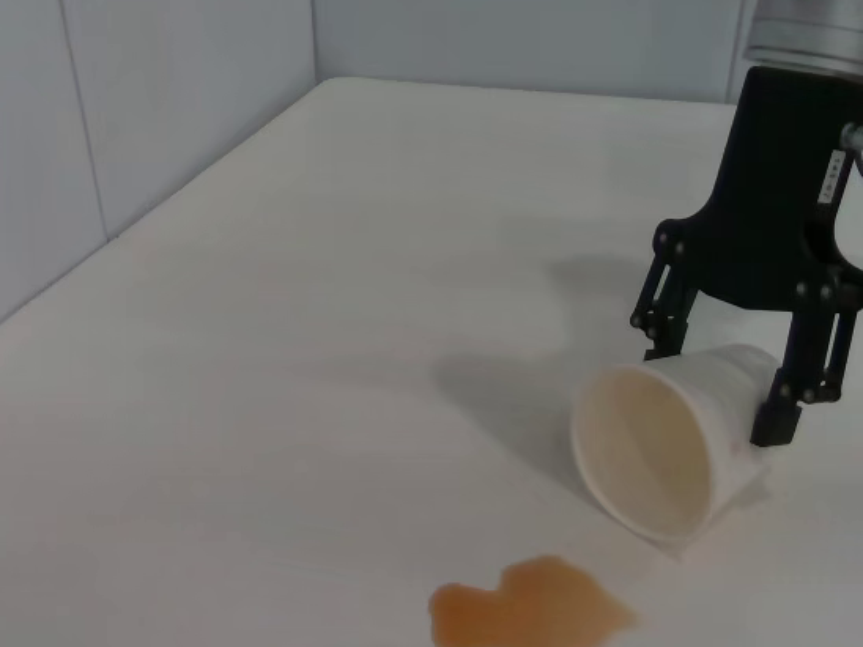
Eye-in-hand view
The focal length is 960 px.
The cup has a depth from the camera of 421 millimetres.
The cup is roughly 76 millimetres across.
